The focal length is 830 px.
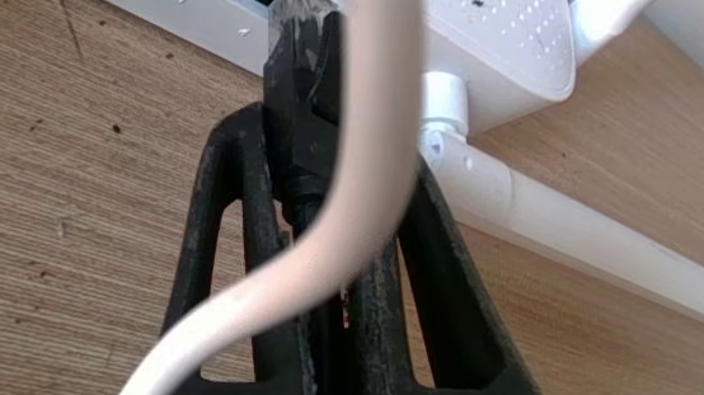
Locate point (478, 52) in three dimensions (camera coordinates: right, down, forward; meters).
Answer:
(0.024, -0.029, 0.169)

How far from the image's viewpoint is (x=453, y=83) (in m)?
0.17

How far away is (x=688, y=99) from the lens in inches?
14.12

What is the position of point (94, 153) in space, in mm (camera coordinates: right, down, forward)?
(-44, -8, 136)

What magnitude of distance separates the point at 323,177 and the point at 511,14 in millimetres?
93

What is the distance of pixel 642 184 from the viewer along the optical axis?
0.985 feet

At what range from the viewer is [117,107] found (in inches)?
5.61

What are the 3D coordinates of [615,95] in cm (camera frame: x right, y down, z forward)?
(9.1, -3.6, 30.7)

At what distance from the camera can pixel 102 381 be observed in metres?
0.13

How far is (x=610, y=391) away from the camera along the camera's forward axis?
243mm

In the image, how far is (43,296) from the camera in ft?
0.40

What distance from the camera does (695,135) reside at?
0.35 meters

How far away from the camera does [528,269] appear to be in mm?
231
